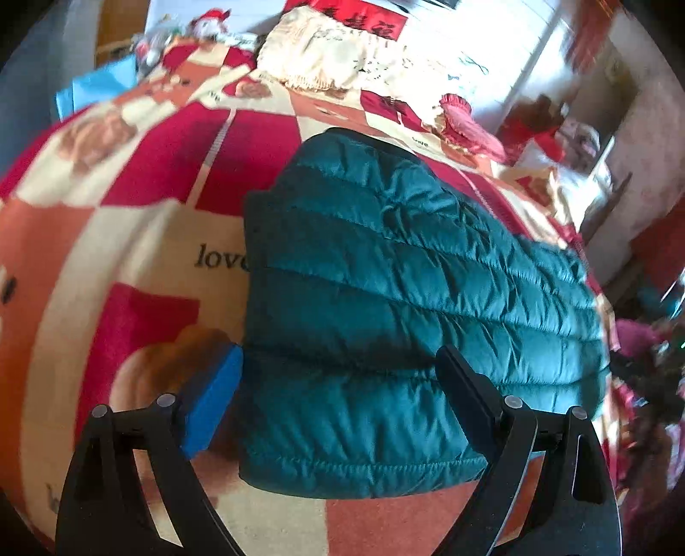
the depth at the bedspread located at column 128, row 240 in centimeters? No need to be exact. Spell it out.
nineteen centimetres
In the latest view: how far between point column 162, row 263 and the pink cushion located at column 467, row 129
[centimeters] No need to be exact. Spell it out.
one hundred five centimetres
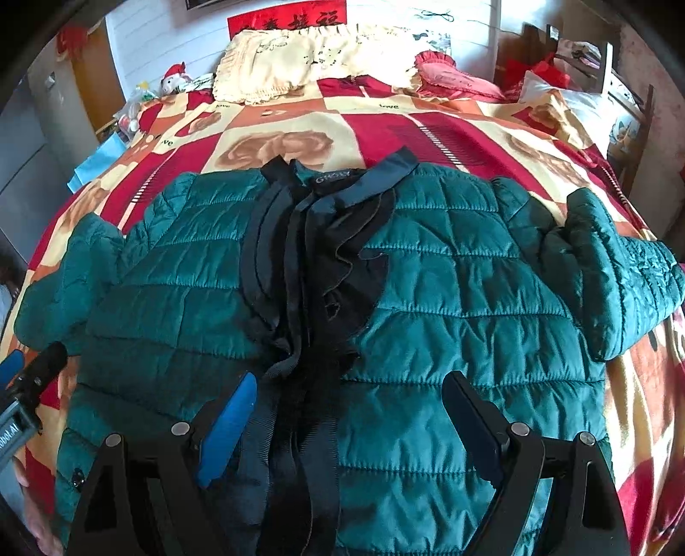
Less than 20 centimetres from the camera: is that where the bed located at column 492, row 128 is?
no
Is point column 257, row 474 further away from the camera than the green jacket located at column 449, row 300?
no
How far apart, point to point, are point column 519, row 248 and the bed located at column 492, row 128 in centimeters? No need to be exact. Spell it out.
forty-one centimetres
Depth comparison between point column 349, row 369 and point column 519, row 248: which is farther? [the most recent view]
point column 519, row 248
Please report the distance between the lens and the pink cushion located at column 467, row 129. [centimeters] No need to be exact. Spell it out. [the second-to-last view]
eighty centimetres
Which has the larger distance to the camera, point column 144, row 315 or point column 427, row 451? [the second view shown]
point column 144, row 315
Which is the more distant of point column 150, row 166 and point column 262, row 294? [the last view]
point column 150, row 166
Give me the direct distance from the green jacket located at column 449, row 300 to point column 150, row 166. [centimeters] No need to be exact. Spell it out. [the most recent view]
sixty-three centimetres
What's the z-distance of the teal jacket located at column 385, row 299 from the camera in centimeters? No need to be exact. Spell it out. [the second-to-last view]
thirteen centimetres
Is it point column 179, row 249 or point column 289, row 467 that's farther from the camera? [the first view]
point column 179, row 249
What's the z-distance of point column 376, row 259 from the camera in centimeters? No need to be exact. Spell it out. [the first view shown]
thirteen centimetres
